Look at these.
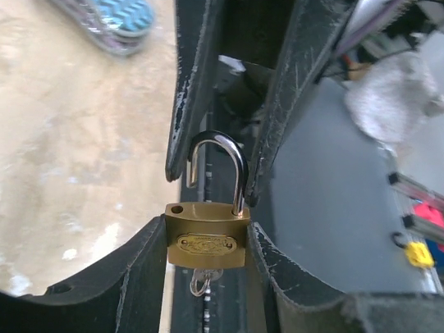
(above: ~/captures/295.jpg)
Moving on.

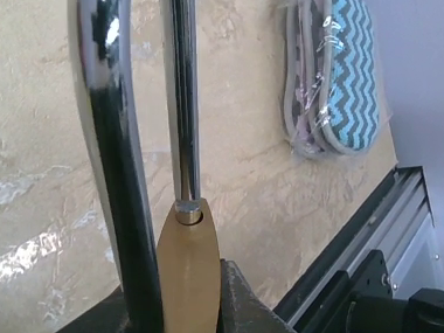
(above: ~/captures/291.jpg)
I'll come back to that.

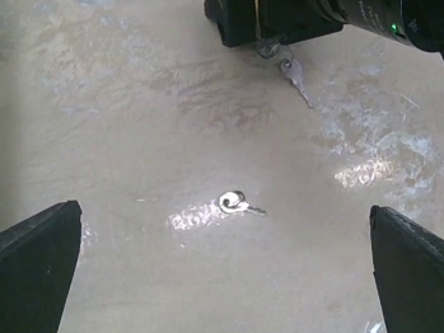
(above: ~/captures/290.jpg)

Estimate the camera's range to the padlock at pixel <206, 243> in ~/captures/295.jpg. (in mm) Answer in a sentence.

The depth of the padlock at pixel <206, 243> in ~/captures/295.jpg is 142 mm.

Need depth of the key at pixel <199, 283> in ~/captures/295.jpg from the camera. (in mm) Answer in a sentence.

The z-distance from the camera to the key at pixel <199, 283> in ~/captures/295.jpg is 165 mm.

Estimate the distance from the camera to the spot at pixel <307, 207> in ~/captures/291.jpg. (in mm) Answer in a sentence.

The spot at pixel <307, 207> in ~/captures/291.jpg sits 429 mm from the camera.

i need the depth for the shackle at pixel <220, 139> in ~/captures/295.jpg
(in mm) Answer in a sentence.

The shackle at pixel <220, 139> in ~/captures/295.jpg is at a depth of 126 mm.

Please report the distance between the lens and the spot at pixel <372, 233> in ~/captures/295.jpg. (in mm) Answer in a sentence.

The distance between the lens and the spot at pixel <372, 233> in ~/captures/295.jpg is 616 mm.

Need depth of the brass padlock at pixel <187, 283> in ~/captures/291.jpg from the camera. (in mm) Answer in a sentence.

Measured from the camera, the brass padlock at pixel <187, 283> in ~/captures/291.jpg is 106 mm away.

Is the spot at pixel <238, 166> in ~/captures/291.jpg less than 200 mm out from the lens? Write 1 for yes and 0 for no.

0

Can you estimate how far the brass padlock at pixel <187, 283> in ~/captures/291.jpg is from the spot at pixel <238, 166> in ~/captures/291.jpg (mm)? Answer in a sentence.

The straight-line distance between the spot at pixel <238, 166> in ~/captures/291.jpg and the brass padlock at pixel <187, 283> in ~/captures/291.jpg is 253 mm.

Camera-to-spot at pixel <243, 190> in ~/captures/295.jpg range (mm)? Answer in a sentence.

Looking through the camera, the spot at pixel <243, 190> in ~/captures/295.jpg is about 136 mm away.

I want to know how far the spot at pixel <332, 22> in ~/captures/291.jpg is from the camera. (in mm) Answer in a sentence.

The distance between the camera and the spot at pixel <332, 22> in ~/captures/291.jpg comes out to 380 mm.

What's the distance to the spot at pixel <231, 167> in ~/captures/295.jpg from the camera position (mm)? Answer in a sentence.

From where the picture was taken, the spot at pixel <231, 167> in ~/captures/295.jpg is about 470 mm away.

